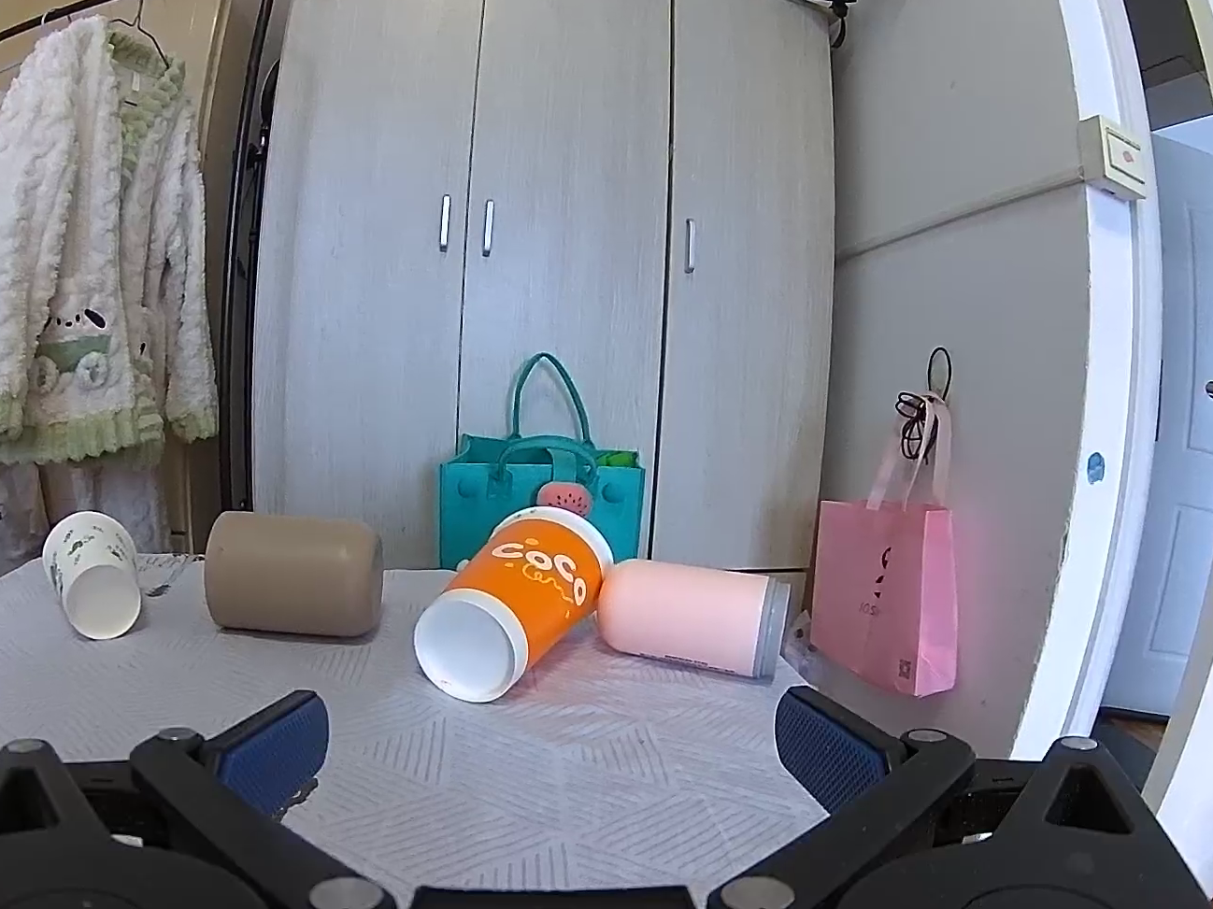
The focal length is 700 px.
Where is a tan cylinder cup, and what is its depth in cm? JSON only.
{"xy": [294, 573], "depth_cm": 38.1}
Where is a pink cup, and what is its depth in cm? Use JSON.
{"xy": [692, 620], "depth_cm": 38.8}
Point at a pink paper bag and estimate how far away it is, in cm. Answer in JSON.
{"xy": [888, 598], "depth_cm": 89.9}
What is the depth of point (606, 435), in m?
1.147
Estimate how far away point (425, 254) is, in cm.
102.8
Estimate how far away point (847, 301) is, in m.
1.162
